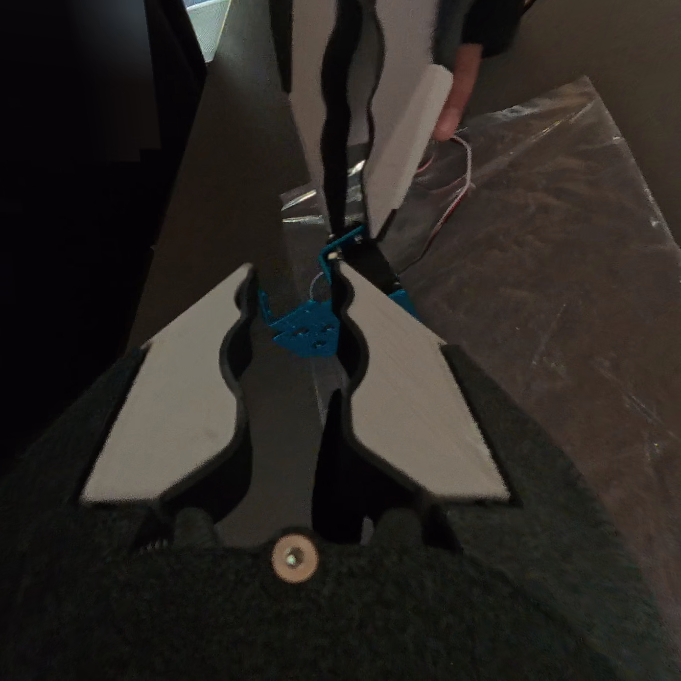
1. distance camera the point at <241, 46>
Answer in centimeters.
27.4 cm or so.
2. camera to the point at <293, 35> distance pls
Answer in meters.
Looks like 0.154 m.
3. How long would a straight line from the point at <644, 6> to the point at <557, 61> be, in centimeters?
roughly 4.6 cm
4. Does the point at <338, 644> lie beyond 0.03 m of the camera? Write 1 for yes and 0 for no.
1
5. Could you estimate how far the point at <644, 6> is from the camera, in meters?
Roughly 0.206 m from the viewpoint.
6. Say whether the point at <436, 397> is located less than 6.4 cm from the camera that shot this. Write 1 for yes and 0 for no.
0
